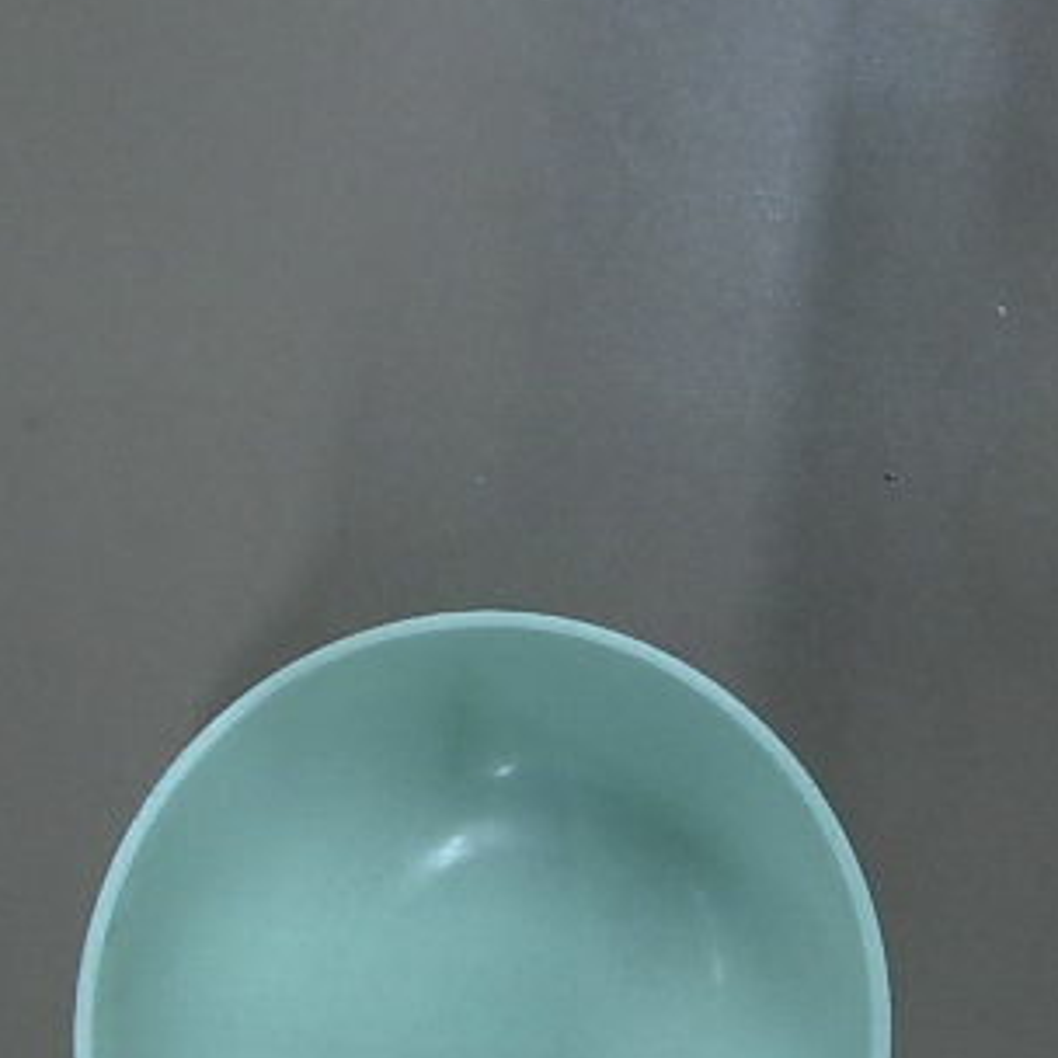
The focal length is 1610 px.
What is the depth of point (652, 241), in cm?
35.0
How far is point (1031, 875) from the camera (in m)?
0.322
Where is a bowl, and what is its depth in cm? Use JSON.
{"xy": [482, 986], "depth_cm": 31.7}
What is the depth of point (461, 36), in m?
0.361
